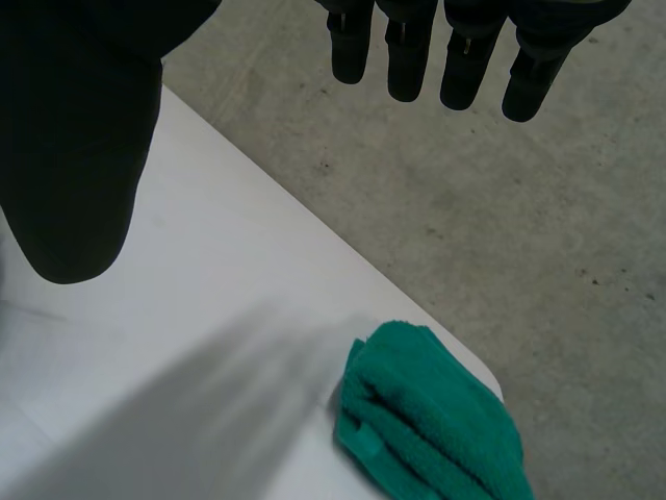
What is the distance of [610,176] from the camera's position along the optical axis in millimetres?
575

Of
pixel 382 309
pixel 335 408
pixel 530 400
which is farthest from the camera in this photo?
pixel 530 400

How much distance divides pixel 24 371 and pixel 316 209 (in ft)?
1.75

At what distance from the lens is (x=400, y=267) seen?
0.69 m

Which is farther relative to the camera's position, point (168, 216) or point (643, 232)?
point (643, 232)

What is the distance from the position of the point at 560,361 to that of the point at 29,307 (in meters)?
0.69

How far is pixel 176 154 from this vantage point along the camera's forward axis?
520mm

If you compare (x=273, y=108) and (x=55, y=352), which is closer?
(x=55, y=352)

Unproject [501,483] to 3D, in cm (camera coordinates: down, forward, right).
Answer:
(16.1, 27.6, 11.7)

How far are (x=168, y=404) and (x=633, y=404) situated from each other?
0.70 metres

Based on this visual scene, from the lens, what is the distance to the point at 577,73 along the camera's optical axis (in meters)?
0.56

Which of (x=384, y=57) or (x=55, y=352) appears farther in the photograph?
(x=384, y=57)

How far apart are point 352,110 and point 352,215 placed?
0.17m

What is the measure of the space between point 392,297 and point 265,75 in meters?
0.42

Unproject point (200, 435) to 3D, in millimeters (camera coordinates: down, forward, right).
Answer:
(109, 236, -75)

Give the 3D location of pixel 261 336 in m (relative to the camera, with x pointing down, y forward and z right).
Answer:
(0.075, 0.342, -0.056)

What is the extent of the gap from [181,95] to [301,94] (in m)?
0.23

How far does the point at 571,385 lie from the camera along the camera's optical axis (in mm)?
648

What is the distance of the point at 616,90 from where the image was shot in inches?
21.72

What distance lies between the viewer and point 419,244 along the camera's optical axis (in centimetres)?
66.9

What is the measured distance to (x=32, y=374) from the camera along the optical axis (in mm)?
203

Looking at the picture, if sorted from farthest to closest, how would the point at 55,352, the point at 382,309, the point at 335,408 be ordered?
the point at 382,309 > the point at 335,408 > the point at 55,352

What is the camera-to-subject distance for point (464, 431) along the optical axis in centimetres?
30.0
